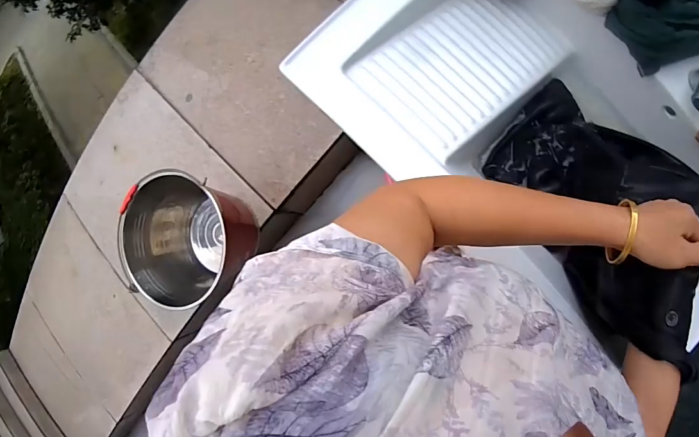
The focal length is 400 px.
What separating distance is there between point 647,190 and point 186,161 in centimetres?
121.9

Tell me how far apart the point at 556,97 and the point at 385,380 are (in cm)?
57.2

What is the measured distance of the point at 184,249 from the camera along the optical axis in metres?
1.18

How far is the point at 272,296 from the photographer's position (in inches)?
7.39

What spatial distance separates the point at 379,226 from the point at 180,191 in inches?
44.88

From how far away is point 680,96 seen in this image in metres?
0.40

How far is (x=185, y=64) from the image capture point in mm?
1224

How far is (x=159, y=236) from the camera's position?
49.51 inches

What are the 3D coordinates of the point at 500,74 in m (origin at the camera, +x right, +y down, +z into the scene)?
(0.215, -0.211, 0.518)

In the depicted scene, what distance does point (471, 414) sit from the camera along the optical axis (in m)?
0.16

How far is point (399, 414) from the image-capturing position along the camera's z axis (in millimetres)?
150

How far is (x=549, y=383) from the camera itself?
0.19 m

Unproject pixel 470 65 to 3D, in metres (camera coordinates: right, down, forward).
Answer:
(0.170, -0.220, 0.517)

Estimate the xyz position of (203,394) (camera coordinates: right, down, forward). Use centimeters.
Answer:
(-5.5, 6.5, 13.1)

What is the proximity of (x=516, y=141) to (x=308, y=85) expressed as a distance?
1.058 ft

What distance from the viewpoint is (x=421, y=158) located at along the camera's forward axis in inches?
19.41

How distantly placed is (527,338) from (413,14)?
0.47m

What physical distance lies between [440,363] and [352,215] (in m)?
0.16
